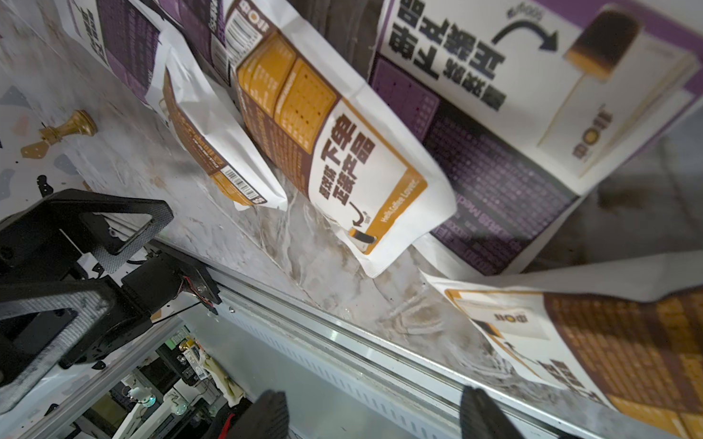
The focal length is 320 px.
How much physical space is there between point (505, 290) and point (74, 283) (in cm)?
21.6

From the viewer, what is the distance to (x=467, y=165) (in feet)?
0.38

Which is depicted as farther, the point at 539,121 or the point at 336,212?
the point at 336,212

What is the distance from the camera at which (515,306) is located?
10.5cm

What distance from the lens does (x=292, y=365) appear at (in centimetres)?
42.8

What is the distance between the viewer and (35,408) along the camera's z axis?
26.10 inches

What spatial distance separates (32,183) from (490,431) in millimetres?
817

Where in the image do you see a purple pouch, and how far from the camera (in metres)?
[542, 87], 0.085 metres

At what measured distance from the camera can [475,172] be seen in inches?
4.49

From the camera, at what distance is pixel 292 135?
0.427 feet

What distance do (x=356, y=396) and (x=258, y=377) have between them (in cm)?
35.3

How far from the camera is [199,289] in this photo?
0.46 m

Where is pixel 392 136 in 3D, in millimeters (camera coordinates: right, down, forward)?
(14, -25, 103)

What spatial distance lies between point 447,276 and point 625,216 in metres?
0.07

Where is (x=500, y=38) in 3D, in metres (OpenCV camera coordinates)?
(0.041, -0.046, 0.086)

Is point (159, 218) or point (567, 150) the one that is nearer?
point (567, 150)

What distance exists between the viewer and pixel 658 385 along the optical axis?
91 mm

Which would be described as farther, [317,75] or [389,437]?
[389,437]
